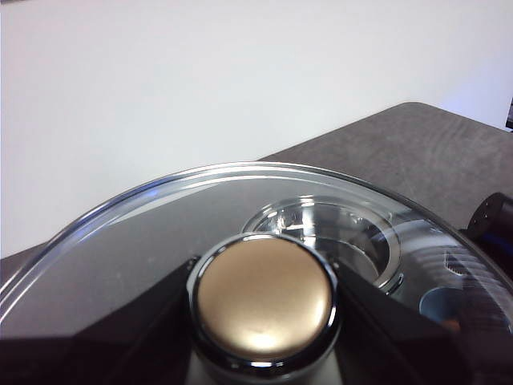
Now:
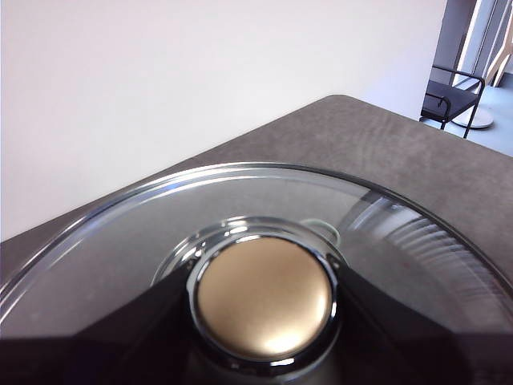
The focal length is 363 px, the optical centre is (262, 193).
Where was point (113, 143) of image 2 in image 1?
[211, 138]
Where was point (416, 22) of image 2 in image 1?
[497, 32]
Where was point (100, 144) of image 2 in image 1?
[201, 139]
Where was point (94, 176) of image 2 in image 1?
[195, 164]
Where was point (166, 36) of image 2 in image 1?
[258, 51]
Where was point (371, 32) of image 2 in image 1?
[448, 42]
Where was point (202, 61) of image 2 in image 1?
[286, 71]
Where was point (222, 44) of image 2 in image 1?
[304, 56]
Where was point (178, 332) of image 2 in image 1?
on the gripper
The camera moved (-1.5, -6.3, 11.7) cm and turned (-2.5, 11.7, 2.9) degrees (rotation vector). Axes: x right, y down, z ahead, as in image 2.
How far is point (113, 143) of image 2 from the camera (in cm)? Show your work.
In image 1: (211, 138)
Lens distortion: small
Corrected for the turn = (211, 138) rotated by (2.5, -11.7, -2.9) degrees = (128, 123)
Disparity in y = 123 - 143 = -20 px
Pixels from centre = 123 - 193 = -70 px
Depth = (focal length · move down - pixels from centre · move ahead) / disparity = (363 · (-6.3) - (-70) · 11.7) / (-20) = (-2286.9 - (-819)) / (-20) = -1467.9 / (-20) = 73.4 cm
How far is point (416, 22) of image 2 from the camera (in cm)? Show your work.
In image 1: (497, 32)
Lens distortion: small
Corrected for the turn = (497, 32) rotated by (2.5, -11.7, -2.9) degrees = (399, 21)
Disparity in x = 399 - 416 = -17 px
Pixels from centre = 399 - 262 = 137 px
Depth = (focal length · move right - pixels from centre · move ahead) / disparity = (363 · (-1.5) - 137 · 11.7) / (-17) = (-544.5 - 1602.9) / (-17) = -2147.4 / (-17) = 126.3 cm
